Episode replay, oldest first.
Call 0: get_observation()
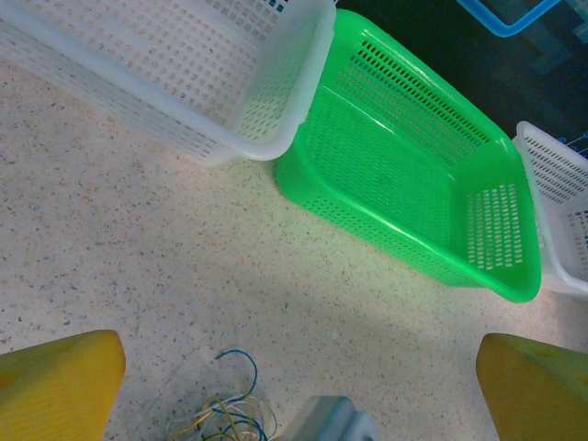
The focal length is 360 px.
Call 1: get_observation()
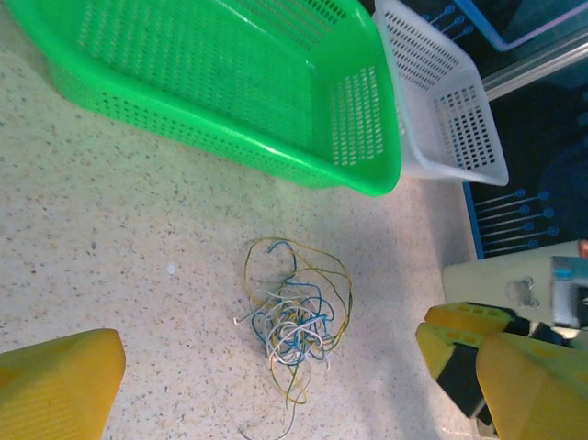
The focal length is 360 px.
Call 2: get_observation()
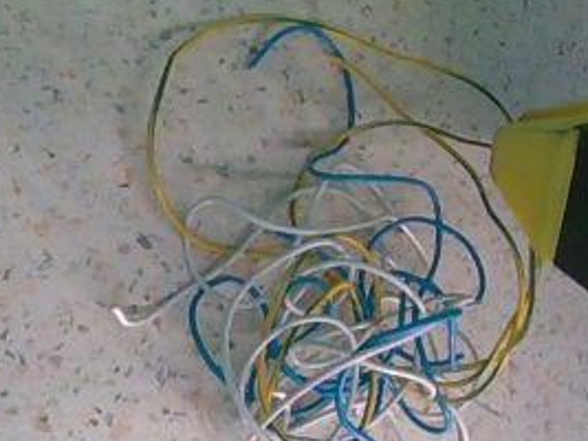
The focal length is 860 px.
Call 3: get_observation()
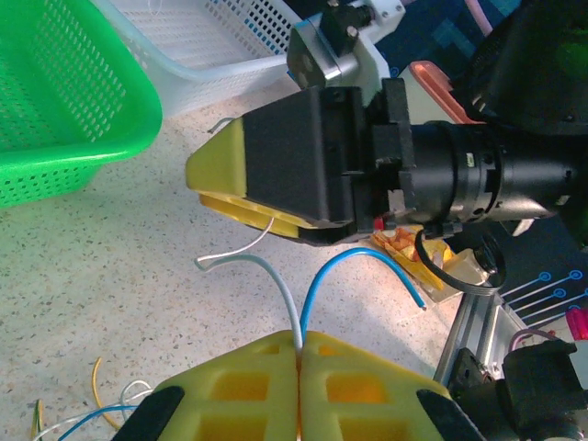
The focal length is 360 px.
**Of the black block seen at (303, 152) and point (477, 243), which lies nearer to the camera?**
The black block seen at (303, 152).

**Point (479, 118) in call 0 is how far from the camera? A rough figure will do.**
About 51cm.

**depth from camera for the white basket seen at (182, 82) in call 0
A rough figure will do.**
About 38cm.

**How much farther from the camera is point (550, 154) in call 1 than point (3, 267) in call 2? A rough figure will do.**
50cm.

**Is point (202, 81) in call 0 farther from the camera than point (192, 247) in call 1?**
Yes.

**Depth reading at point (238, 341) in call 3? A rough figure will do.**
About 32cm.

